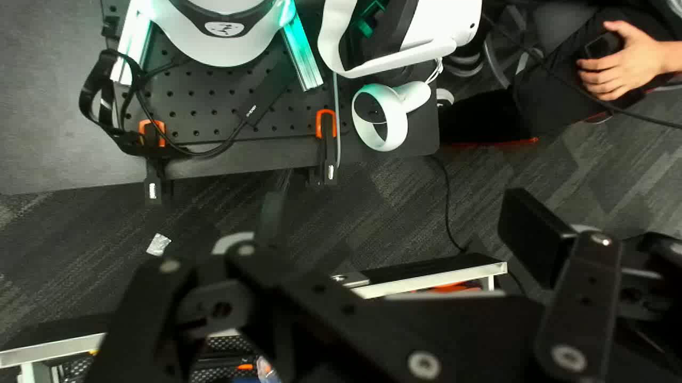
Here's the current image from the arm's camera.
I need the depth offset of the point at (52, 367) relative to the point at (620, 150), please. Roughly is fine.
about -1.37 m
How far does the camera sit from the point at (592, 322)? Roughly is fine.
about 0.08 m
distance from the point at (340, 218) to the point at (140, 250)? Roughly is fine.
about 0.66 m
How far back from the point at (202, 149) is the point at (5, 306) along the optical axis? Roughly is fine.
about 0.59 m
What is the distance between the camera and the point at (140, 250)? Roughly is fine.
about 1.20 m
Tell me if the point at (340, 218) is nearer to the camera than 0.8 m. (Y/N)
N
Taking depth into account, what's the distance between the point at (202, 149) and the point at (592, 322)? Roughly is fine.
about 0.50 m
